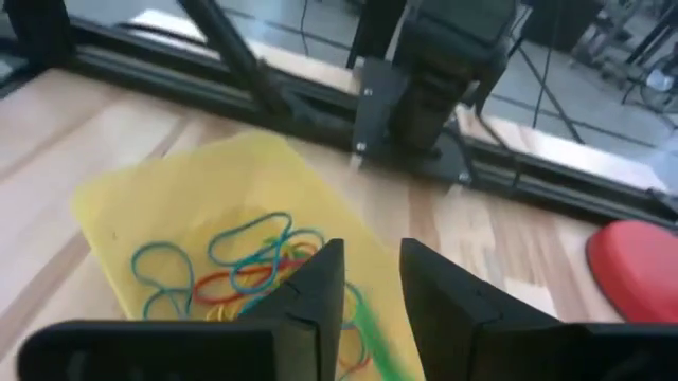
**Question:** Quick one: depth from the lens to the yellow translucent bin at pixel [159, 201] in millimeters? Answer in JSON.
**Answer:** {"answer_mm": 212}

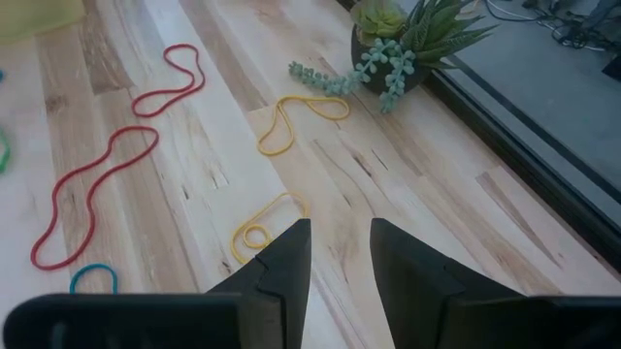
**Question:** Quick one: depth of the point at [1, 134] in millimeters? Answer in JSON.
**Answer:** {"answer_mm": 288}

